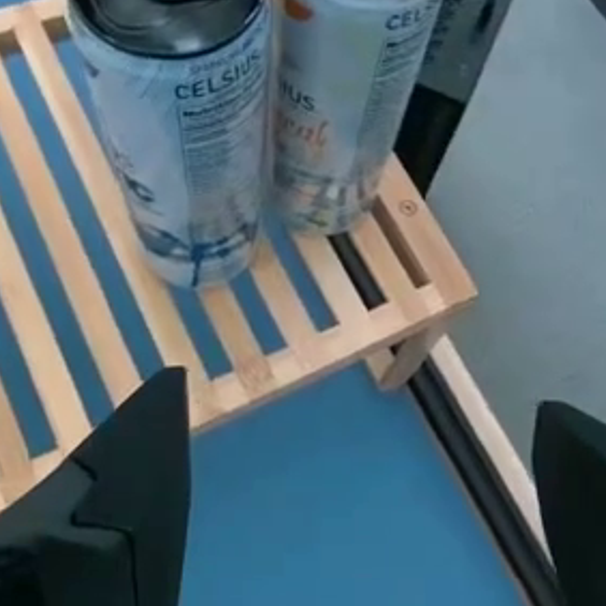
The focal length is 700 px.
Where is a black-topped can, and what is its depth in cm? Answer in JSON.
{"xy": [170, 20], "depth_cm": 18.7}
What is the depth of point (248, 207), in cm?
27.7
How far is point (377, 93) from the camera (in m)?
0.244
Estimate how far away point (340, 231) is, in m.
0.336
